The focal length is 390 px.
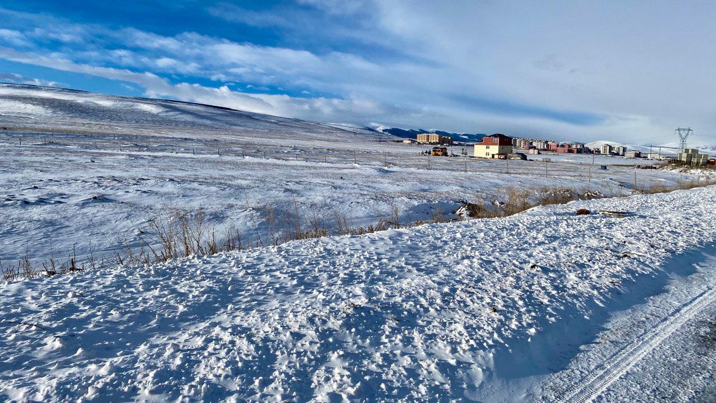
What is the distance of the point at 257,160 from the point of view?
33.5 meters

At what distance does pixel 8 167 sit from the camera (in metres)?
19.8

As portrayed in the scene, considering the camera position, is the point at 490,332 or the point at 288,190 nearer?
the point at 490,332

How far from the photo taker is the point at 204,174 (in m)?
21.2

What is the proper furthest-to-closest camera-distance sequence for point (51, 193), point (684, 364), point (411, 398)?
point (51, 193)
point (684, 364)
point (411, 398)

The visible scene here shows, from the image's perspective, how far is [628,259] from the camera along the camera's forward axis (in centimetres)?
638

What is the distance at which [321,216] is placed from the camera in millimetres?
12758

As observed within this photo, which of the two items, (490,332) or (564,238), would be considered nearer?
(490,332)

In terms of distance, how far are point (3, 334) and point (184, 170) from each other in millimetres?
20657

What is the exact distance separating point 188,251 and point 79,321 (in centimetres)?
346

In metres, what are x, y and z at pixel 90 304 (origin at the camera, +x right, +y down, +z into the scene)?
(-2.81, 1.08, 4.13)

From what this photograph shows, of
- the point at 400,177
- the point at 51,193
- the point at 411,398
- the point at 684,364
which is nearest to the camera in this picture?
the point at 411,398

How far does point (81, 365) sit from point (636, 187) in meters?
29.2

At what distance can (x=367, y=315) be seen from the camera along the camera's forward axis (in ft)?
13.9

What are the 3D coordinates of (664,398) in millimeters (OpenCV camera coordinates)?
(2541, 1629, 3256)

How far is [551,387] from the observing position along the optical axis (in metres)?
3.40

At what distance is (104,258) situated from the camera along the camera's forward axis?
26.5ft

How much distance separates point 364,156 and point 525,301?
4762 centimetres

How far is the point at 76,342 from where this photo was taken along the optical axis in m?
3.44

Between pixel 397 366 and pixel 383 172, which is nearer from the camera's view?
pixel 397 366

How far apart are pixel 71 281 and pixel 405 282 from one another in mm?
4076

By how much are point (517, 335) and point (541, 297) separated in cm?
110

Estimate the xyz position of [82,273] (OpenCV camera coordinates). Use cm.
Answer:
(-350, 92, 500)
